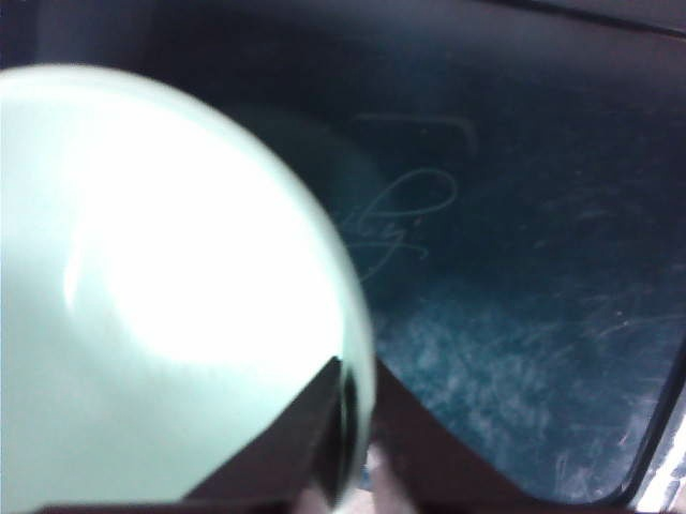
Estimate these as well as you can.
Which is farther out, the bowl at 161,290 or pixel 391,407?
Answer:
The bowl at 161,290.
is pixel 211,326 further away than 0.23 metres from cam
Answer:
No.
